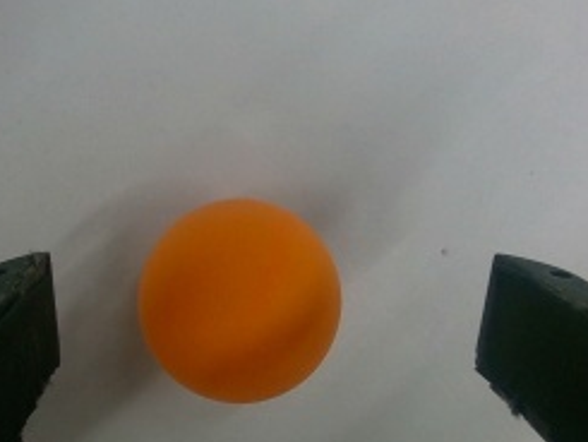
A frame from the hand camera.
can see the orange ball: YES
